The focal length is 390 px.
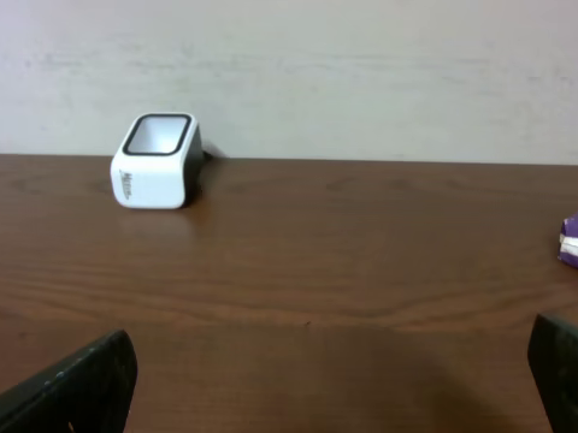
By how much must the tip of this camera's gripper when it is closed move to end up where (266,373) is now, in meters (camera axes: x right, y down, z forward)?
(-0.024, 0.081, 0.194)

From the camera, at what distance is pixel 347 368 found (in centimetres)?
28.7

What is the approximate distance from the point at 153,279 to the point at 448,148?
1.453 ft

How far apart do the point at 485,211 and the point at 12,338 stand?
49.7cm

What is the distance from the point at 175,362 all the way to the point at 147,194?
229mm

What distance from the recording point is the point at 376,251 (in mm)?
407

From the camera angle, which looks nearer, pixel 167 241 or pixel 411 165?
pixel 167 241

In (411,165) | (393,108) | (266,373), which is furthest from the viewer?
(411,165)

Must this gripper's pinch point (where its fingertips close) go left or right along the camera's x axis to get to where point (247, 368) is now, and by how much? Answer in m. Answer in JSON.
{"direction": "left", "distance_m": 0.038}

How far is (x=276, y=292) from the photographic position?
362 mm

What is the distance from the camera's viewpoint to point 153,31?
0.527 meters

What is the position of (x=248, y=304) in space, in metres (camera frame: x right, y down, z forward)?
(-0.035, 0.078, 0.350)

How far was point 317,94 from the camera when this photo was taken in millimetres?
546

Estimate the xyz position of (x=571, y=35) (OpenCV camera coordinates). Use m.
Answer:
(0.366, -0.235, 0.470)

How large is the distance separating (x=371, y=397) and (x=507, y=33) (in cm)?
47.7

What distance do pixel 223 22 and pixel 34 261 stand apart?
356 mm

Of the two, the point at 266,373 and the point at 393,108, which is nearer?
the point at 266,373

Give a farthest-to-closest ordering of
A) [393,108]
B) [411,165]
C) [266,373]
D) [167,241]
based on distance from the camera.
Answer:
[411,165]
[393,108]
[167,241]
[266,373]

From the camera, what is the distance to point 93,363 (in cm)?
8.3

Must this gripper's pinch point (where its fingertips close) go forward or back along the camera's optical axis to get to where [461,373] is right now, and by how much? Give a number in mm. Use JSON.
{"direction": "forward", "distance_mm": 181}

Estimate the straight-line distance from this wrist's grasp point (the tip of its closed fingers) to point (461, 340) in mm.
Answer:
253

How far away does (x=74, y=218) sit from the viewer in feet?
1.610

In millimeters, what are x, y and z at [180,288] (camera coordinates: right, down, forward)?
(-100, 67, 374)

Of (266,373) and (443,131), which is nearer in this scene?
(266,373)

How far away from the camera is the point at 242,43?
1.709 feet

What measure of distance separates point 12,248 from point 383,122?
0.479 meters

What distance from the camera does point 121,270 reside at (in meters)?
0.402
